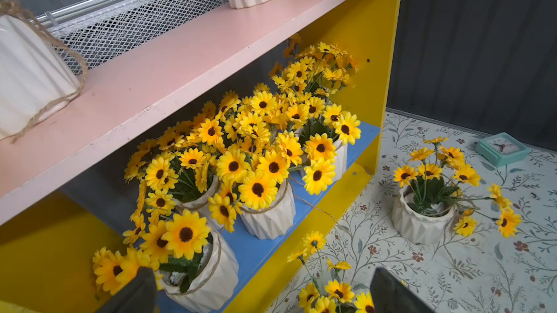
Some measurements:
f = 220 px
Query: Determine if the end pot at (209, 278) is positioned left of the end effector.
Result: Yes.
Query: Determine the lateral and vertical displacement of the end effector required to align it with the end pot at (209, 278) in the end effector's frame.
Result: The gripper should go 0.062m left and 0.150m down.
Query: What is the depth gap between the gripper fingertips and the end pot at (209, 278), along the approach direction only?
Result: Around 0.106m forward.
